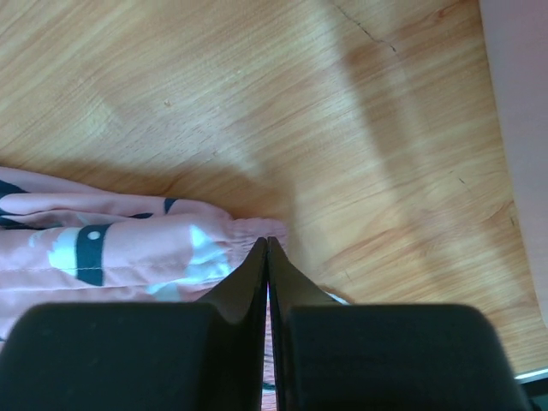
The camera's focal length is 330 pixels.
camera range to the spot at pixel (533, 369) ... 24 centimeters
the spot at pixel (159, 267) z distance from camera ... 16 centimeters
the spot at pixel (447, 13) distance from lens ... 13 centimeters
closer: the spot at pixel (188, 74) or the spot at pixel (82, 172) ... the spot at pixel (188, 74)
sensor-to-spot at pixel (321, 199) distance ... 17 centimeters
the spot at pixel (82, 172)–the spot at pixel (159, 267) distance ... 6 centimeters
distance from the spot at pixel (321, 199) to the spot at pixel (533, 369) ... 21 centimeters
